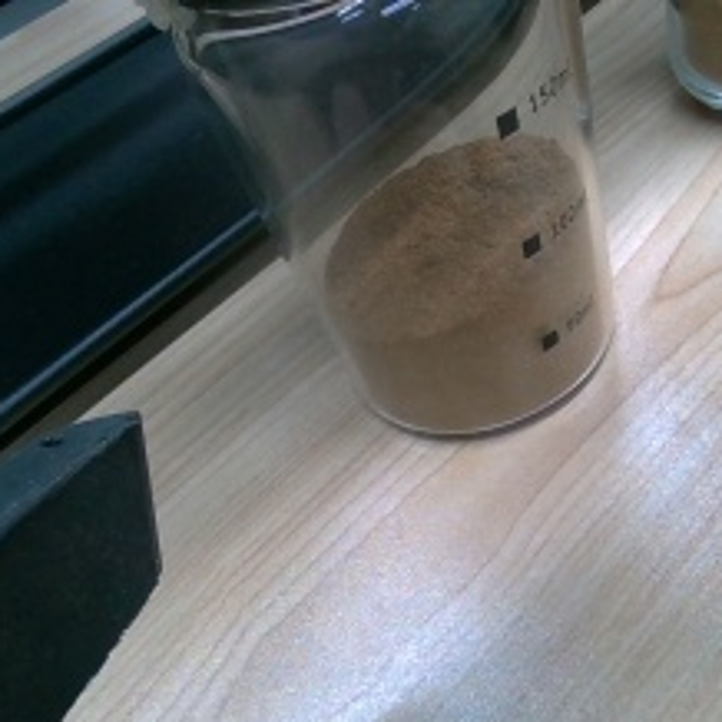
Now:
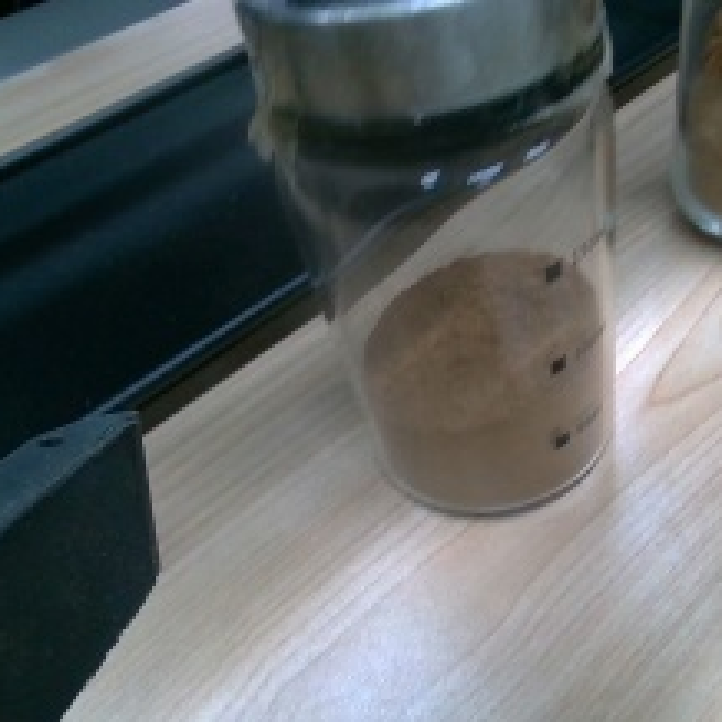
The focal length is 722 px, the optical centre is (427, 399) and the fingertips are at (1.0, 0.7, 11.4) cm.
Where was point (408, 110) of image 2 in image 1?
out of view
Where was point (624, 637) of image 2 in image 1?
[637, 556]
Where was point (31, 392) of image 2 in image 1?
out of view
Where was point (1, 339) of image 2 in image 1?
out of view
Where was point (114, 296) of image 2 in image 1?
[77, 249]
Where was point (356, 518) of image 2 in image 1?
[335, 453]
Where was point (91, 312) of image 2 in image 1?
[54, 269]
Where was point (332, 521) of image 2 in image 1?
[310, 459]
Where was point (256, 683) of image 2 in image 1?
[232, 638]
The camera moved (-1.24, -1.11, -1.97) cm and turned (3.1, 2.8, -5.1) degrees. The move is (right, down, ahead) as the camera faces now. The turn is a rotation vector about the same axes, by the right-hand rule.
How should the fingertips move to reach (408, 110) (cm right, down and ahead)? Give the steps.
Same point in image 1: out of view, so can't triangulate
Depth by eye ≈ 11.3 cm
Right of the camera = (x − centre x) × depth / focal length = (408 − 427) × 11.3 / 722 = -0.3 cm
Down from the camera = (y − centre y) × depth / focal length = (110 − 399) × 11.3 / 722 = -4.5 cm
Offset = (right, down, depth) − fingertips = (-0.3, -4.5, 11.3) − (1.0, 0.7, 11.4) = (-1.3, -5.2, -0.1) cm
Would the fingertips close on that exact spot? no
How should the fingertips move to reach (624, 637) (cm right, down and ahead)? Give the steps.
Same point in image 1: (637, 556)
Lens distortion: small
With the camera's turn undone = (637, 556) rotated by (-3.1, -2.8, 5.1) degrees = (585, 612)
Shift in x = 585 − 624 = -39 px
Pixels from centre = 585 − 427 = 158 px
Depth = (focal length × move right − pixels from centre × move ahead) / shift = (722 × (-1.24) − 158 × (-1.97)) / (-39) = (-895.28 − (-311.26)) / (-39) = -584.02 / (-39) = 15.0 cm
Right of the camera = (x − centre x) × depth / focal length = (624 − 427) × 15.0 / 722 = 4.1 cm
Down from the camera = (y − centre y) × depth / focal length = (637 − 399) × 15.0 / 722 = 4.9 cm
Offset = (right, down, depth) − fingertips = (4.1, 4.9, 15.0) − (1.0, 0.7, 11.4) = (3.1, 4.2, 3.6) cm
Would the fingertips close on that exact spot? no
